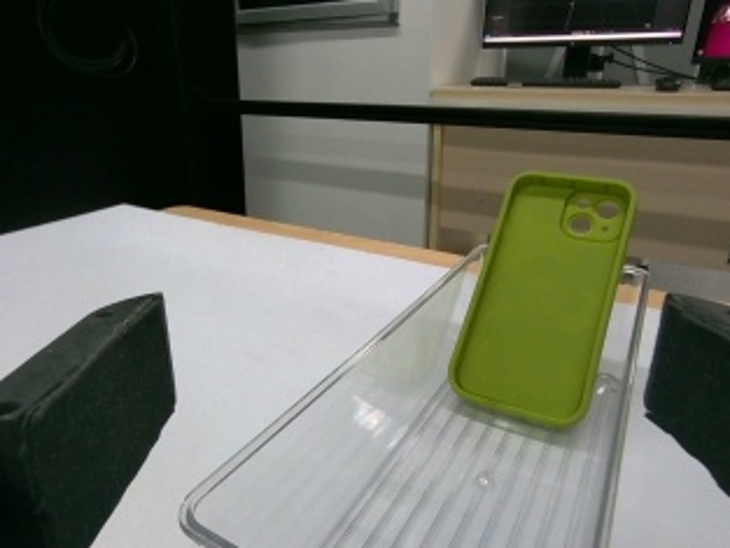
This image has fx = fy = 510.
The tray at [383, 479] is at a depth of 23.4 cm.
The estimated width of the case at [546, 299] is 7.4 cm.
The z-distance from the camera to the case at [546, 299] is 29.3 cm.
